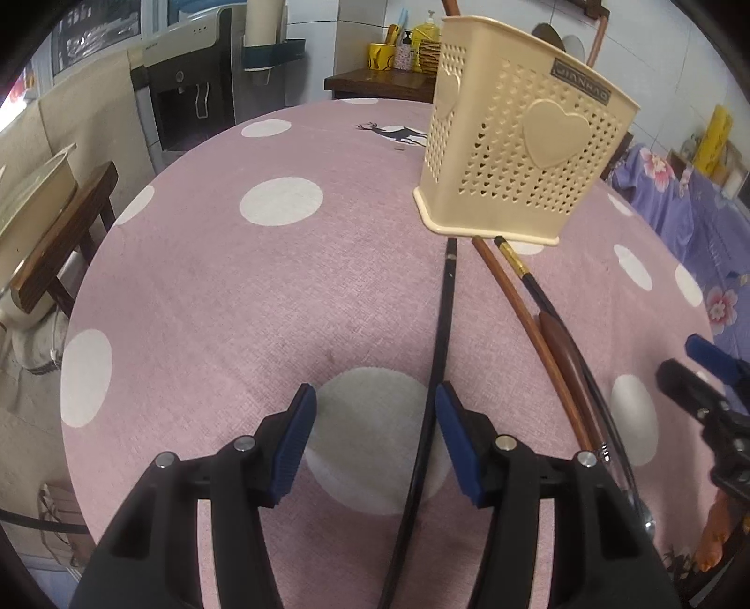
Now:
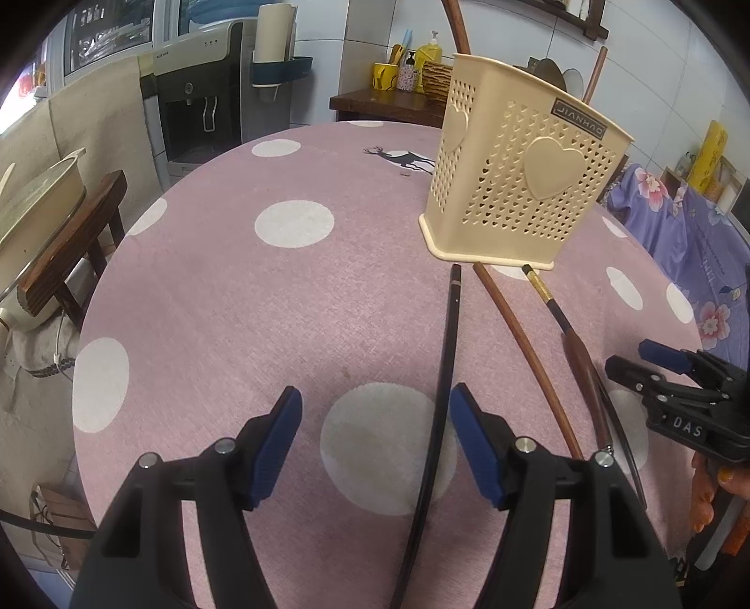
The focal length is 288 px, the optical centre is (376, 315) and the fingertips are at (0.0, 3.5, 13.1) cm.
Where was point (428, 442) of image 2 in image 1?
[419, 433]
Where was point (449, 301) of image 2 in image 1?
[444, 277]
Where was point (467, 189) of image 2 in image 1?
[462, 156]
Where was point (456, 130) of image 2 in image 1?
[448, 95]
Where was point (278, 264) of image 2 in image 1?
[260, 243]
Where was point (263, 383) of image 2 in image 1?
[242, 369]
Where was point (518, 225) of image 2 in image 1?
[519, 196]
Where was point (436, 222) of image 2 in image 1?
[430, 193]
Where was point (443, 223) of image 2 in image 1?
[438, 194]
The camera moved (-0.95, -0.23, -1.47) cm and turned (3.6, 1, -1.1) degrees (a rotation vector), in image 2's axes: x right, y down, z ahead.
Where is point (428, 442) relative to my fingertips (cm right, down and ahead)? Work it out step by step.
Same point in image 1: (419, 433)
Lens distortion: too large to triangulate
Depth by eye ≈ 13.3 cm
Right of the camera ≈ 2.6 cm
Down from the camera ≈ 6.4 cm
Offset = (right, down, depth) - fingertips = (2.6, 6.4, 13.3) - (0.0, 3.5, 13.1) = (2.6, 2.9, 0.2) cm
If I closed now, would that point be between the fingertips? no
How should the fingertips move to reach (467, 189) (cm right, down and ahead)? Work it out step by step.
Same point in image 1: (462, 156)
Lens distortion: too large to triangulate
Depth by eye ≈ 17.0 cm
Right of the camera ≈ 6.0 cm
Down from the camera ≈ -8.3 cm
Offset = (right, down, depth) - fingertips = (6.0, -8.3, 17.0) - (0.0, 3.5, 13.1) = (6.0, -11.8, 3.9) cm
If I closed now, would that point be between the fingertips? no
